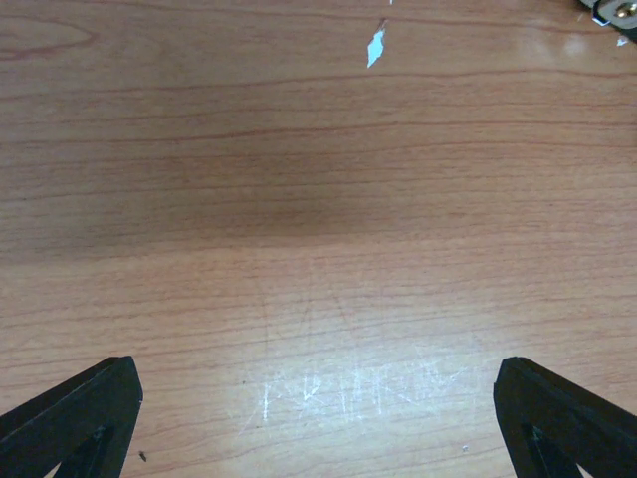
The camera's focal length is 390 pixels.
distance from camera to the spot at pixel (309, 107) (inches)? 5.6 in.
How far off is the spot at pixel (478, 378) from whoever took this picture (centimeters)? 16.7 cm.
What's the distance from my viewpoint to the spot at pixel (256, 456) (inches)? 6.3 in.
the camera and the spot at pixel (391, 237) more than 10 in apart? No.
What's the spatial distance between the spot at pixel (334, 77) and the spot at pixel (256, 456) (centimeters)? 15.4 cm.
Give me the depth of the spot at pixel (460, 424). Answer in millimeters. 170 mm.
